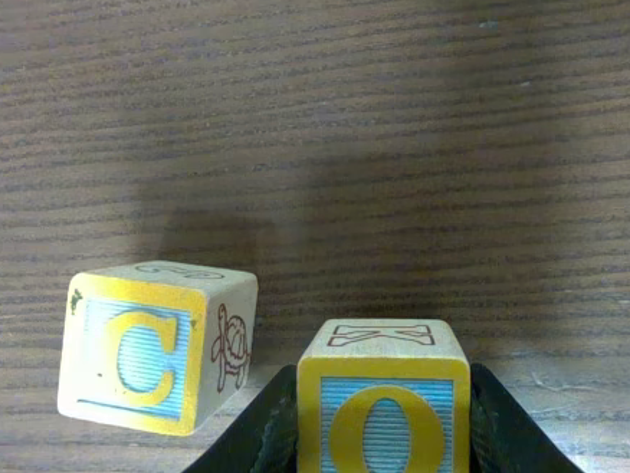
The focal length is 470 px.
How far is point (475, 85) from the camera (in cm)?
11.5
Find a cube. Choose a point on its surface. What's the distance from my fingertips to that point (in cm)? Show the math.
Where the fingertips would meet: at (370, 394), depth ~ 9.5 cm
Cube: at (158, 319), depth ~ 9.2 cm
Forward = object depth - fingertip depth = 9.2 - 9.5 = -0.3 cm
Right of the fingertips ~ -4.2 cm
Down from the fingertips ~ -1.6 cm
Total distance = sqrt(forward**2 + right**2 + down**2) = sqrt((-0.3)**2 + (-4.2)**2 + (-1.6)**2) = 4.5 cm
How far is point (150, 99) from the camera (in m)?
0.122
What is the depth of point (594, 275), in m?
0.113
